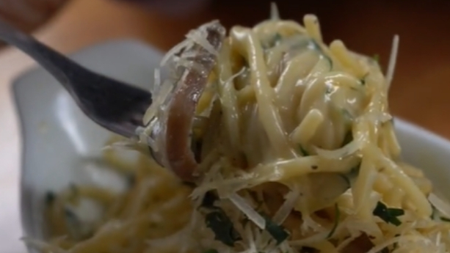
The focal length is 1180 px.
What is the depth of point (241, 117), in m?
0.337
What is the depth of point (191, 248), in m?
0.351
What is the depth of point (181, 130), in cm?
32.3
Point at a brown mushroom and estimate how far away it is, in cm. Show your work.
Position in the image: (189, 105)
Edges: (172, 171), (210, 23)
Span in the image = √((210 - 172)² + (171 - 23)²) = 153 px
Real span ≈ 4.2 cm
Distance from the camera = focal length × real span / span in the image = 1180 × 4.2 / 153 = 32.4 cm
